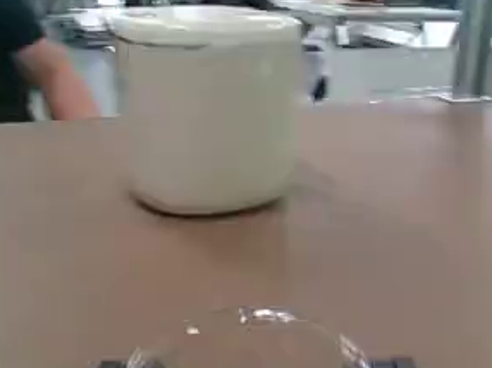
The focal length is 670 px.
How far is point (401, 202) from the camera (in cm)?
53.1
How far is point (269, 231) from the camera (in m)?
0.466
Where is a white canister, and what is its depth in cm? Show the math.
Pixel: (212, 74)
Opposite edges: (121, 110), (296, 110)
Apparent size = 296 - 121 = 175 px
Actual size: about 12.6 cm
Distance = focal length * actual size / apparent size = 670 * 12.6 / 175 = 48.2 cm
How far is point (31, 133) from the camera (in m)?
0.671
